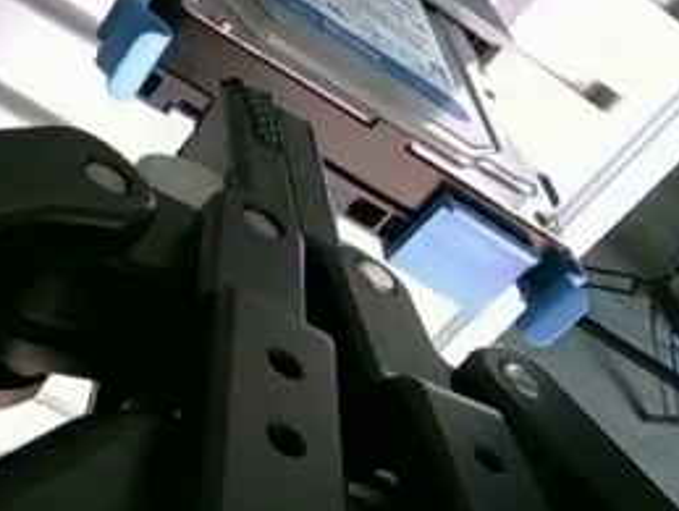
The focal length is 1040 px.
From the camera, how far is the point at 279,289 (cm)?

11.3 centimetres

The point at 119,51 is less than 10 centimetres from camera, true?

no

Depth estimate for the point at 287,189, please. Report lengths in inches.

5.4 inches

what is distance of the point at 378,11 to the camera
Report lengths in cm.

27.2 centimetres

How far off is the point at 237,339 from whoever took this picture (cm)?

9.5 centimetres

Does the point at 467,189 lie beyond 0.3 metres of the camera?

no

